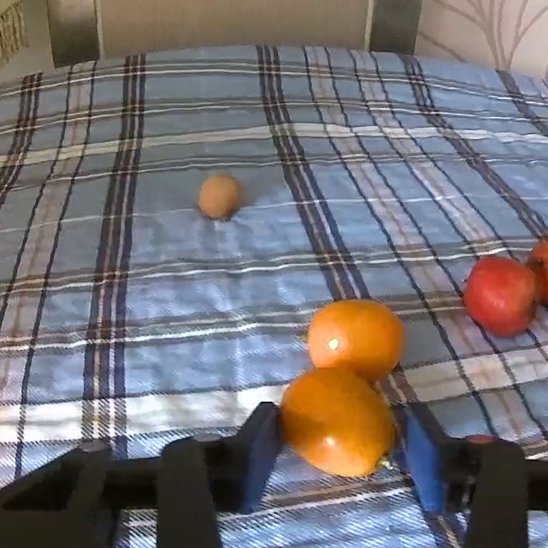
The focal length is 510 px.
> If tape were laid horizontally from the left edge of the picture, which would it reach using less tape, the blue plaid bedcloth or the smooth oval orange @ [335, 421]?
The blue plaid bedcloth.
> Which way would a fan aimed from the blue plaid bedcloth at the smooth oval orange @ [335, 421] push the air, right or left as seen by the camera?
Right.
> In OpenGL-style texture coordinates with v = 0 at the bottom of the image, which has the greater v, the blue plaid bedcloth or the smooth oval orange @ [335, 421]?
The blue plaid bedcloth.
